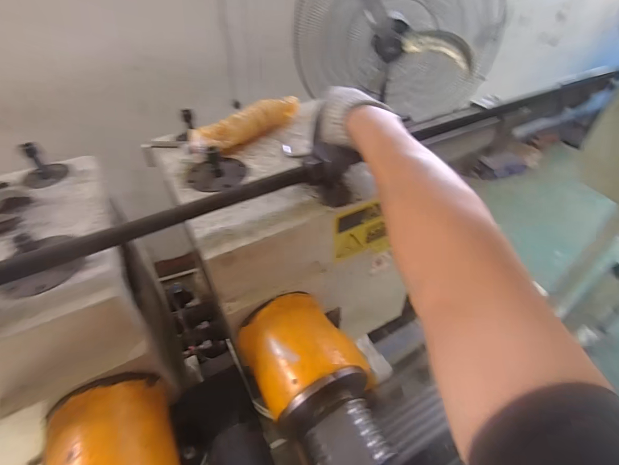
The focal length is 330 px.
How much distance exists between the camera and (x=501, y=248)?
0.258 meters

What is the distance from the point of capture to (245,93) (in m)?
1.560

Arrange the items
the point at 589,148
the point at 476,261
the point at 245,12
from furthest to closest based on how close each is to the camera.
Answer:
the point at 245,12
the point at 589,148
the point at 476,261

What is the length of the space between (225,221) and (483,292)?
0.311 meters

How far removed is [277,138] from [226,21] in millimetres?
1126

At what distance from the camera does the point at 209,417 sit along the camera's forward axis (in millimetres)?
479

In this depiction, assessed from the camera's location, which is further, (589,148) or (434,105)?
(434,105)

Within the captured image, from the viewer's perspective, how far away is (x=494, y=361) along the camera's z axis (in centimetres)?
21.3

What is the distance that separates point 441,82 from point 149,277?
1.355m

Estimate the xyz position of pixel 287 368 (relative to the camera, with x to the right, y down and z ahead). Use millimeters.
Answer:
(-28, 167, 407)

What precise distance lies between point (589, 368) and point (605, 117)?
1277 millimetres

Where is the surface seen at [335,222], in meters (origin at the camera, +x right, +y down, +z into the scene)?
(0.037, -0.014, 0.461)

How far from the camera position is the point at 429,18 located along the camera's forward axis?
134.4cm

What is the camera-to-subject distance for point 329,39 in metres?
1.377

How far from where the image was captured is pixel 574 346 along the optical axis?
0.225 metres

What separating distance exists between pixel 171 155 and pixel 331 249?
1.014ft

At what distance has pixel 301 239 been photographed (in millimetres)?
438

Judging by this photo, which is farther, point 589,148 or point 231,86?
point 231,86

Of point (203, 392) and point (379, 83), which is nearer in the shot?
point (203, 392)

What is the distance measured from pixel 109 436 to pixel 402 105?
158.8 centimetres

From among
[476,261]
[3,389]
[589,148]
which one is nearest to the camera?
[476,261]

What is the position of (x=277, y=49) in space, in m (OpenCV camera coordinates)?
(-0.138, -0.798, 1.449)

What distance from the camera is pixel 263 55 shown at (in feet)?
4.847
